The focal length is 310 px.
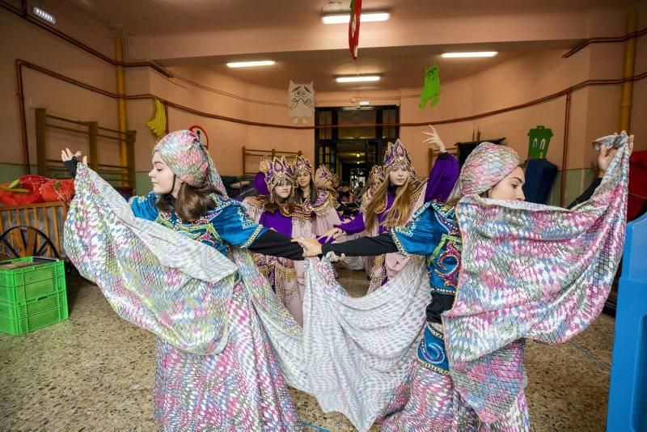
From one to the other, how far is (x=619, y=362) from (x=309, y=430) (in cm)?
126

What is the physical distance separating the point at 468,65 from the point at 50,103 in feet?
23.6

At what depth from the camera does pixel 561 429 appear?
1482mm

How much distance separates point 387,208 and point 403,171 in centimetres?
33

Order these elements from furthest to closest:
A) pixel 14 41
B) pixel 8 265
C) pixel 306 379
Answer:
pixel 14 41
pixel 8 265
pixel 306 379

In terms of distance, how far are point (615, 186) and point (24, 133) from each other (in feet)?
17.6

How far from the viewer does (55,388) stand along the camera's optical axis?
5.91ft

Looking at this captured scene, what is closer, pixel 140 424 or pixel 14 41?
pixel 140 424

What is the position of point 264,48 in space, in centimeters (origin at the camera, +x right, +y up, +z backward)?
(-93, 260, -489)

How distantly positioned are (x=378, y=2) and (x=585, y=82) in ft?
10.3

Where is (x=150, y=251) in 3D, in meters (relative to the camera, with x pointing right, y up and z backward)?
(-0.69, -0.14, -1.25)

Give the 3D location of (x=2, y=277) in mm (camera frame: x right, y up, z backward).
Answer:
(-2484, -473, -2434)

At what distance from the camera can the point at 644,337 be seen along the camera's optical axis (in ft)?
3.39

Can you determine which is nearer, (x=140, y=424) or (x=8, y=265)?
(x=140, y=424)

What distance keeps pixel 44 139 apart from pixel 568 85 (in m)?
7.38

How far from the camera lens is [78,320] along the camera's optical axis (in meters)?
2.72

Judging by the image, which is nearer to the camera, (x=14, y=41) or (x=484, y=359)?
(x=484, y=359)

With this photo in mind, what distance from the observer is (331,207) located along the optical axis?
316 cm

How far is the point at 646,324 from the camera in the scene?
40.5 inches

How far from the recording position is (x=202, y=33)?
16.3ft

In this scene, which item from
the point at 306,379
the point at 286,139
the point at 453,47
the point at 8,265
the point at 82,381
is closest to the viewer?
the point at 306,379

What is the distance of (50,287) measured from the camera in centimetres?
266

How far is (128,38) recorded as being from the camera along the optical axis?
5.12m
